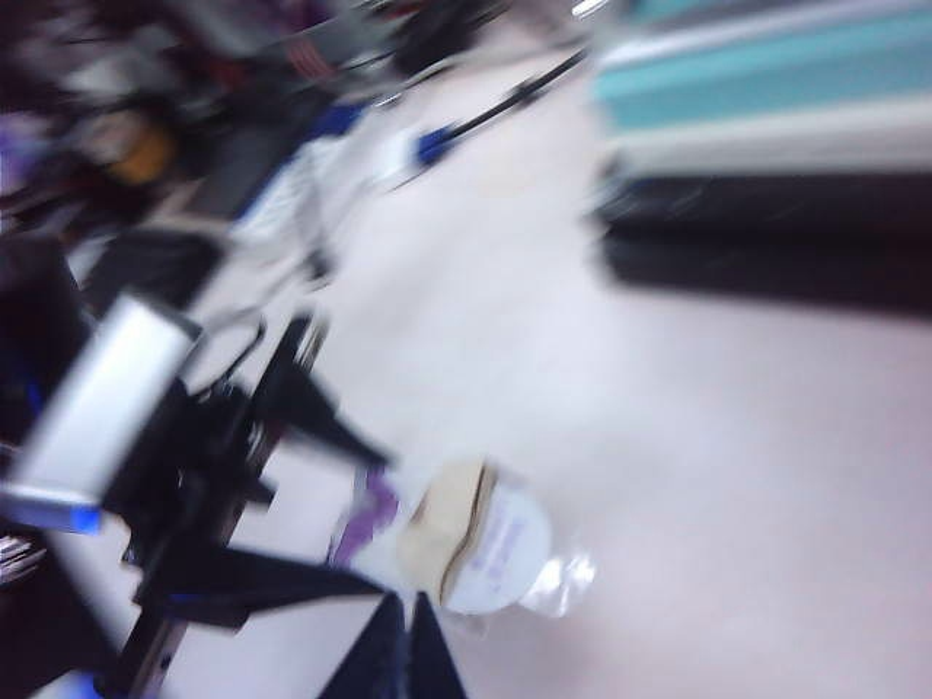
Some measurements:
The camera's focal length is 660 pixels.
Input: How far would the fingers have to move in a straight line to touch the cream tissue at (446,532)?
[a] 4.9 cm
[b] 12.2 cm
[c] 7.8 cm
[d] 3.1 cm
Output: b
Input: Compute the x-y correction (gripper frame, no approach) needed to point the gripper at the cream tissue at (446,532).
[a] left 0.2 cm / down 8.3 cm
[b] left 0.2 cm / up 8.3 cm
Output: a
